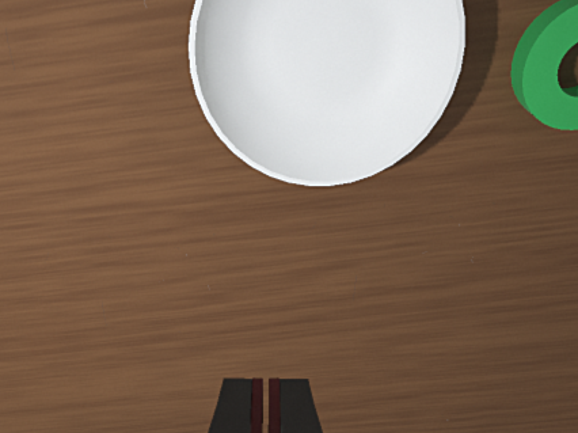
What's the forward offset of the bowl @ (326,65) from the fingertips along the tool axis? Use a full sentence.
Looking down the gripper's axis, the fingertips are behind the bowl @ (326,65) by 27.3cm.
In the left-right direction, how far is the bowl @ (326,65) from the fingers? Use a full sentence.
The lateral shift required before the jaws line up with the bowl @ (326,65) is 3.4cm right.
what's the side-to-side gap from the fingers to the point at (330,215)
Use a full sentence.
Seen from the wrist camera, the point at (330,215) is offset from the fingertips by 4.2cm right.
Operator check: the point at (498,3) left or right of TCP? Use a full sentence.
The lateral correction needed for the point at (498,3) is to the right.
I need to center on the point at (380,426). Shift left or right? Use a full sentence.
The side of the gripper that the point at (380,426) is on is the right.
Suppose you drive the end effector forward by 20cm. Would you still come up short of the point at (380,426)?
yes
